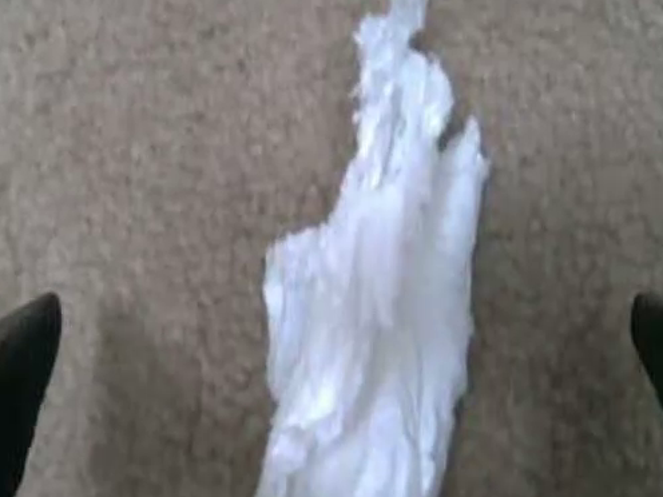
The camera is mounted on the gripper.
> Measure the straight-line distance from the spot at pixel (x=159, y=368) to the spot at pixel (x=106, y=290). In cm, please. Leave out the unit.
1.7
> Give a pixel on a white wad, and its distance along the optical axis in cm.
(x=360, y=417), 12.5 cm
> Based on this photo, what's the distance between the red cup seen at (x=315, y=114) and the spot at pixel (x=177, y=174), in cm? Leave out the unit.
Not in frame.
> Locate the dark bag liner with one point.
Not in view.
